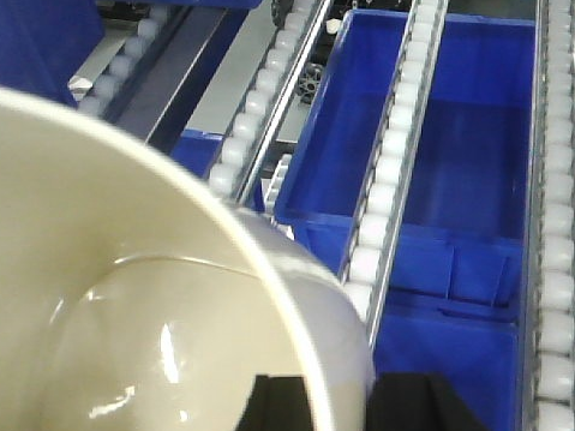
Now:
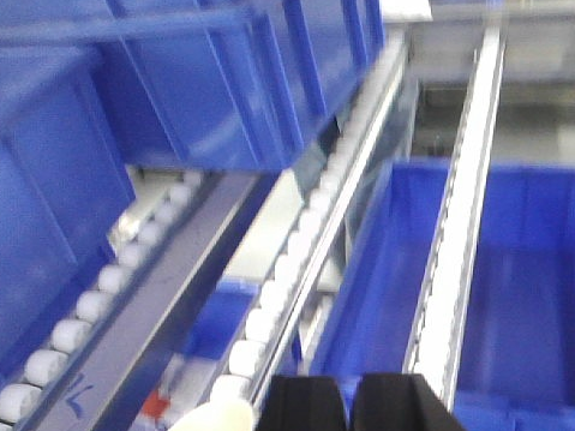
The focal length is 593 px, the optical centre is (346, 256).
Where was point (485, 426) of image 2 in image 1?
[428, 256]
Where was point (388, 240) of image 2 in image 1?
[347, 94]
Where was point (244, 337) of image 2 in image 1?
[220, 161]
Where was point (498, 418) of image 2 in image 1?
[439, 247]
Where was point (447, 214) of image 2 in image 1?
[404, 56]
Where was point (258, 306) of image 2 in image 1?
[232, 135]
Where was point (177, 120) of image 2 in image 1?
out of view
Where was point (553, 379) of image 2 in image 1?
[490, 222]
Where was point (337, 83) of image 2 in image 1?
out of view
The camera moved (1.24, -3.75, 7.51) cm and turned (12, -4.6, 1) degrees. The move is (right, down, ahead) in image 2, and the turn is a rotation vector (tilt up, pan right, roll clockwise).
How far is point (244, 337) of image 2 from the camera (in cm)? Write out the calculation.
In image 1: (220, 161)
Lens distortion: small
Without the rotation = (220, 161) rotated by (-12, 4.6, -1) degrees = (270, 288)
Disparity in y = 288 - 337 = -49 px
Pixels from centre = 288 - 256 = 32 px
Depth = (focal length × move down - pixels from centre × move ahead) / disparity = (593 × (-3.75) - 32 × 7.51) / (-49) = (-2223.75 - 240.32) / (-49) = -2464.07 / (-49) = 50.3 cm
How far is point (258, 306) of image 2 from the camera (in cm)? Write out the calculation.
In image 1: (232, 135)
Lens distortion: small
Without the rotation = (232, 135) rotated by (-12, 4.6, -1) degrees = (282, 263)
Disparity in y = 263 - 306 = -43 px
Pixels from centre = 263 - 256 = 7 px
Depth = (focal length × move down - pixels from centre × move ahead) / disparity = (593 × (-3.75) - 7 × 7.51) / (-43) = (-2223.75 - 52.57) / (-43) = -2276.32 / (-43) = 52.9 cm
